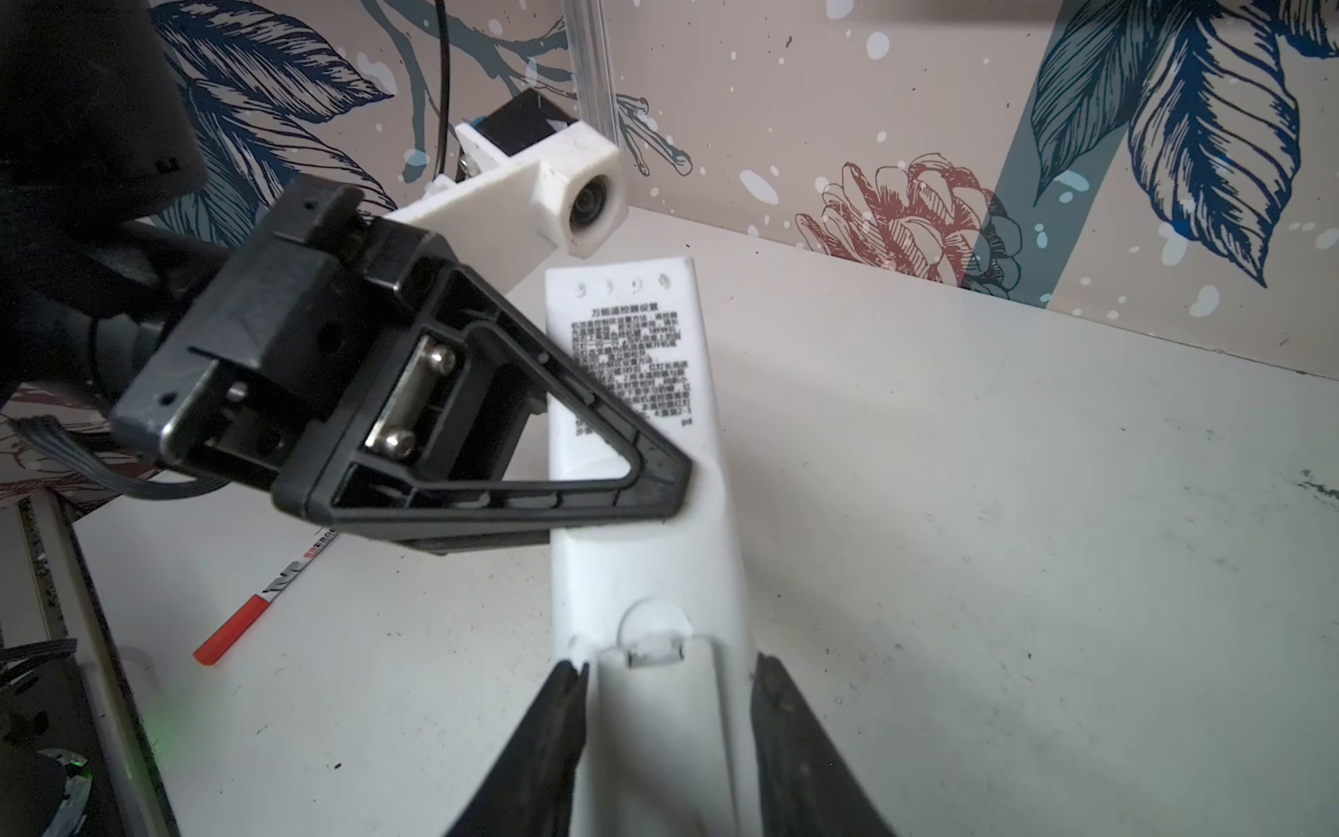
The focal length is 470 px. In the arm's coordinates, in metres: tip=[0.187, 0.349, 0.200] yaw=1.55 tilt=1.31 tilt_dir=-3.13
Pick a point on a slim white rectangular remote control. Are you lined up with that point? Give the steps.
Slim white rectangular remote control: pixel (637, 579)
Where the gripper would land if it went straight down: (665, 693)
Error right in the image ~ -0.006 m
Error up in the image ~ 0.022 m
Image right, in the arm's axes = (cos(yaw), sin(yaw)) = (cos(1.55), sin(1.55)) = (0.021, 1.000)
Image up, in the arm's axes = (-sin(yaw), cos(yaw)) = (-1.000, 0.021)
Move = error right * image right + error up * image up = -0.006 * (0.021, 1.000) + 0.022 * (-1.000, 0.021) = (-0.022, -0.006) m
Target = tip + move = (0.187, 0.349) + (-0.022, -0.006) = (0.165, 0.343) m
Length of the move = sqrt((-0.022)**2 + (-0.006)**2) = 0.023 m
Lined up (within 0.02 m)? 0.023 >= 0.02, so no
